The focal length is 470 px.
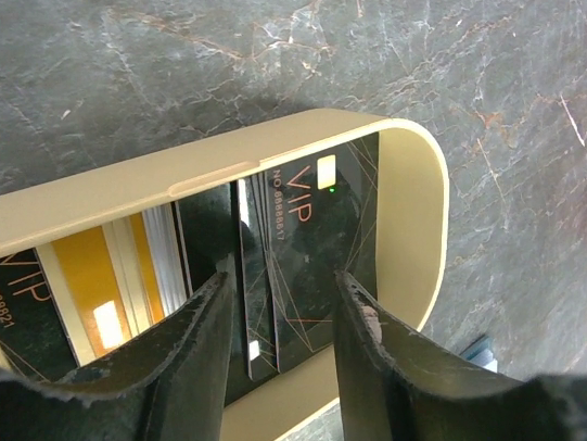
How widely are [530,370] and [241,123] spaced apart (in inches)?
15.13

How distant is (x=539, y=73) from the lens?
10.90 inches

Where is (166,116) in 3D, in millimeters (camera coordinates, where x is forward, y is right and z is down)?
(148, -40, -33)

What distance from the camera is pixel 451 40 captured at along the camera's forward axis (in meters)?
0.220

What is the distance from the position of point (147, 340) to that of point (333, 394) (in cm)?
10.9

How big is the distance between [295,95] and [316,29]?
0.025 meters

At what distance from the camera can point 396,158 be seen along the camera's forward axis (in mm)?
185

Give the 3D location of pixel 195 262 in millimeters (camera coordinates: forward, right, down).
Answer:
(159, -33, 14)

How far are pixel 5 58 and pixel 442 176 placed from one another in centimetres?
14.1

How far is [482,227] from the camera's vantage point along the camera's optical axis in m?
0.290

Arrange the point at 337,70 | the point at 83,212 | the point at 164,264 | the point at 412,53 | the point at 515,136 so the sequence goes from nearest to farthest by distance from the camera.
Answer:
the point at 83,212, the point at 164,264, the point at 337,70, the point at 412,53, the point at 515,136

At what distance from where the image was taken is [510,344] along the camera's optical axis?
0.377m

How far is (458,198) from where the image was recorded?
265 mm

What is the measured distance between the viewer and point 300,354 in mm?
195

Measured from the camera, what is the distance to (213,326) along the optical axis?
0.107m

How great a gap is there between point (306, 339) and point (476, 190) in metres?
0.144

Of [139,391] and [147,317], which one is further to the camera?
[147,317]

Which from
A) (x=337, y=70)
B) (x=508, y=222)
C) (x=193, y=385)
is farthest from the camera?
(x=508, y=222)

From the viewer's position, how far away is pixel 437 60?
21.9 cm

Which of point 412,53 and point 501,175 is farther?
point 501,175

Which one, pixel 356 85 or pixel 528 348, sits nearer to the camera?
pixel 356 85

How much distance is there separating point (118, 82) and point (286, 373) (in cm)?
12.6

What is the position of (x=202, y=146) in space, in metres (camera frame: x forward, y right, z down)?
(0.146, -0.029, -0.023)
